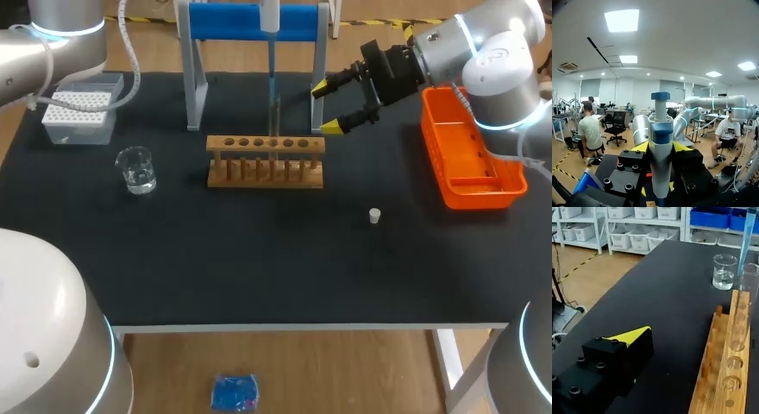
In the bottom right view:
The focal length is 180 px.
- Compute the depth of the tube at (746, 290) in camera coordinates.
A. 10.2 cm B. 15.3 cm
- B
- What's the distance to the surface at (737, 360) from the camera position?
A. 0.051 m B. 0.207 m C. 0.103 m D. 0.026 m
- B
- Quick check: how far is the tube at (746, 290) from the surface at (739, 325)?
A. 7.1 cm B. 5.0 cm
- B
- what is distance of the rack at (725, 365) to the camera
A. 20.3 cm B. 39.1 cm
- A
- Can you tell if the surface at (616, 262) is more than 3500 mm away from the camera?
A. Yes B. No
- B
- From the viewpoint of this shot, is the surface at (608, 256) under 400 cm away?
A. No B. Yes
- B
